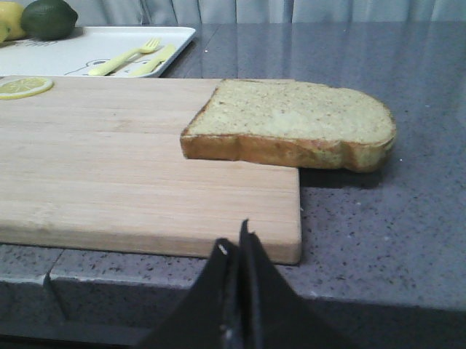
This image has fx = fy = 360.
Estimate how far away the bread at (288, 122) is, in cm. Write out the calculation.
Actual size: about 14.0 cm
Edge pixels: (196, 116), (396, 131)
Size in the image = sqrt((396 - 196)^2 + (131 - 116)^2) = 201 px
Distance = focal length * actual size / size in the image = 360 * 14.0 / 201 = 25.1 cm
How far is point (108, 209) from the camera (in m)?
0.205
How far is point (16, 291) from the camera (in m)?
0.189
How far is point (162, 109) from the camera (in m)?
0.325
